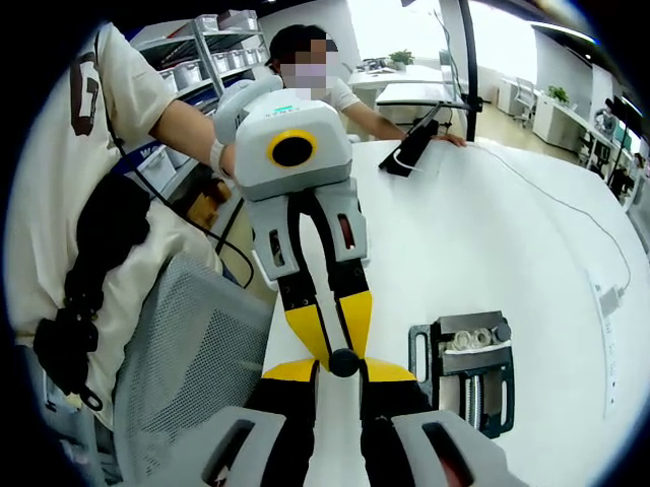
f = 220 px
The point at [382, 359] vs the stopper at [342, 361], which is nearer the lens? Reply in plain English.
the stopper at [342, 361]
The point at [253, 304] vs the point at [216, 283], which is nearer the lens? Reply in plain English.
the point at [216, 283]
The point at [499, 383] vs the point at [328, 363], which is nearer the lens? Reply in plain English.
the point at [328, 363]
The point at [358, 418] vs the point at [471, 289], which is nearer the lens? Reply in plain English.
the point at [358, 418]
